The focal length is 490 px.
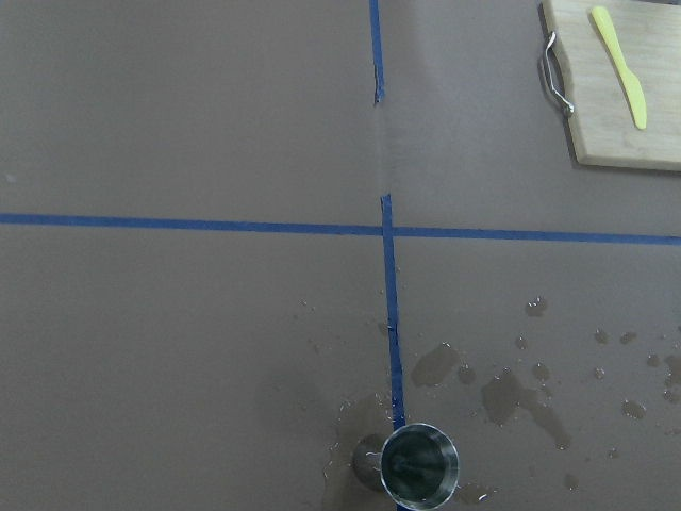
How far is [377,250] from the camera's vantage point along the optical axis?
0.462 m

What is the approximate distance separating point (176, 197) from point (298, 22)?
24.9 cm

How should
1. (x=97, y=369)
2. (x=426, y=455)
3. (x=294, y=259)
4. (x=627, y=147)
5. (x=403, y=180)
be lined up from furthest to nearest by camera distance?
(x=627, y=147), (x=403, y=180), (x=294, y=259), (x=97, y=369), (x=426, y=455)

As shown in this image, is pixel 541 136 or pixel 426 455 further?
pixel 541 136

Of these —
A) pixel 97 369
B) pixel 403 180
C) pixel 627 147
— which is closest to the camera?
pixel 97 369

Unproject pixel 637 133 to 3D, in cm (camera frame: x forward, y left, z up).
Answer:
(53.4, -32.1, 13.5)

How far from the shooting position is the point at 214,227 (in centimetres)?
44.9

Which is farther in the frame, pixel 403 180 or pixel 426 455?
pixel 403 180

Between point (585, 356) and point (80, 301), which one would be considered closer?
point (80, 301)

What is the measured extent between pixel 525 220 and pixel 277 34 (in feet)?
1.083

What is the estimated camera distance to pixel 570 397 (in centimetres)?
43.5

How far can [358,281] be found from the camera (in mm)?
448

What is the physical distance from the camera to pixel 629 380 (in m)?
0.448

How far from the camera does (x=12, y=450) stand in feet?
1.196

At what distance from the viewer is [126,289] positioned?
41.9 cm

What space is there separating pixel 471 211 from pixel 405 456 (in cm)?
25.8

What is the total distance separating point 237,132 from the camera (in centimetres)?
48.9

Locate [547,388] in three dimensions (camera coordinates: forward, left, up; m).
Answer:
(0.435, -0.182, -0.114)

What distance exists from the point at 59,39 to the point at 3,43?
52 mm

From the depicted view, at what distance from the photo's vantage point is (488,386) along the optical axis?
16.89 inches

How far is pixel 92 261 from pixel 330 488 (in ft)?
0.894

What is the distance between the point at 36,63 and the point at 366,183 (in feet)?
1.140

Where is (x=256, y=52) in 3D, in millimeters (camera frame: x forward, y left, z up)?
(527, 90, 219)
